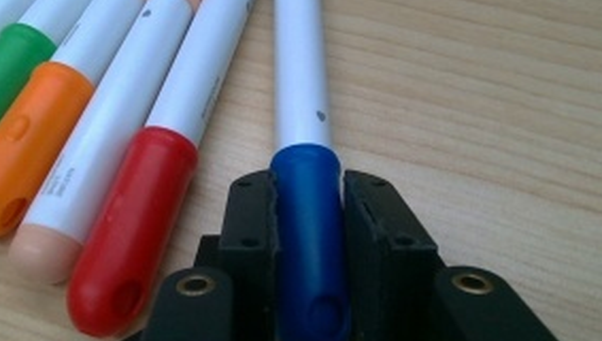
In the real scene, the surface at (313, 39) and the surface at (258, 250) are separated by 8 cm, point to point.
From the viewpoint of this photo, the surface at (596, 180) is 13 cm away.
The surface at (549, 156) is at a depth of 13 cm.
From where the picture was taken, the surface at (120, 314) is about 9 cm away.
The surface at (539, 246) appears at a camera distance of 12 cm.
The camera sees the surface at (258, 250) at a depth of 7 cm.
